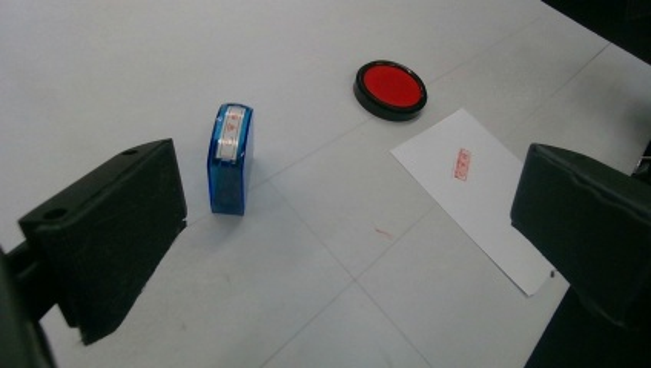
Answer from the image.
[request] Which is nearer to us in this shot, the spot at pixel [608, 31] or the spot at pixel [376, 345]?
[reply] The spot at pixel [376, 345].
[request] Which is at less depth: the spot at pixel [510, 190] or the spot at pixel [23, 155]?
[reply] The spot at pixel [23, 155].
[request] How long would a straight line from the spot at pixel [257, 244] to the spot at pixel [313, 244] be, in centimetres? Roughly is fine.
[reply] 4 cm.
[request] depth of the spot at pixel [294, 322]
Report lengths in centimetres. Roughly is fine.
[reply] 19 cm.
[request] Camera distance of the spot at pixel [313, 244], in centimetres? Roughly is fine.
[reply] 22 cm.
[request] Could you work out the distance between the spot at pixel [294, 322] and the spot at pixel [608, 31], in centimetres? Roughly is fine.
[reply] 63 cm.
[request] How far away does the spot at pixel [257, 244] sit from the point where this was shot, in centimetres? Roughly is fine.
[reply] 21 cm.
